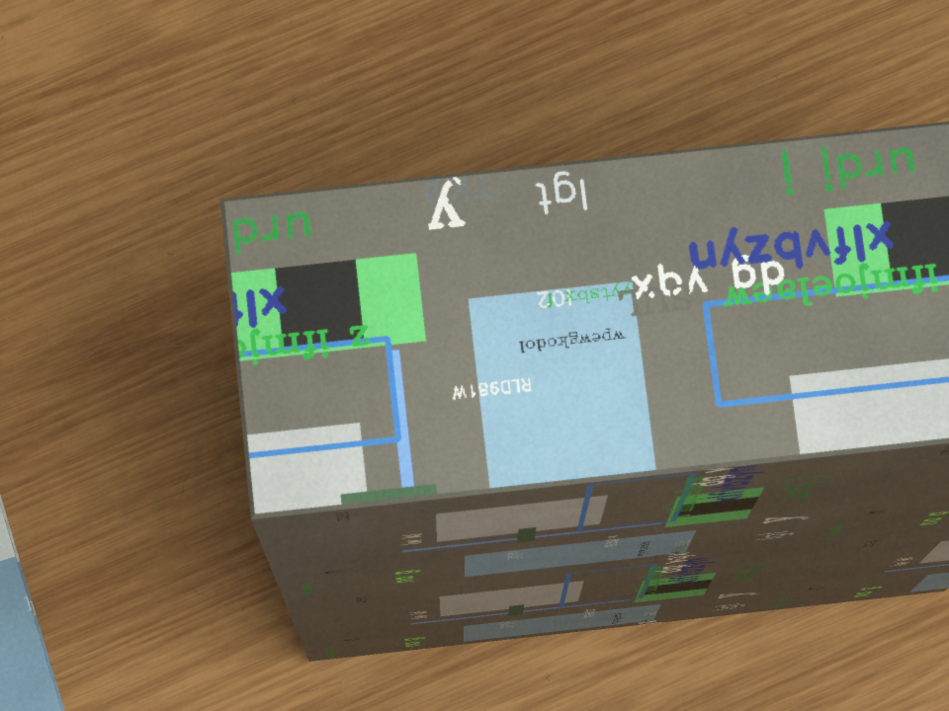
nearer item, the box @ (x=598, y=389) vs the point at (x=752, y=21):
The box @ (x=598, y=389)
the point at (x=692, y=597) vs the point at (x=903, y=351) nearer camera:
The point at (x=903, y=351)
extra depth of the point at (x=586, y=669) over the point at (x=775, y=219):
0.198m
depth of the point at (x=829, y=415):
0.542m
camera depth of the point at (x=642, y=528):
0.599m
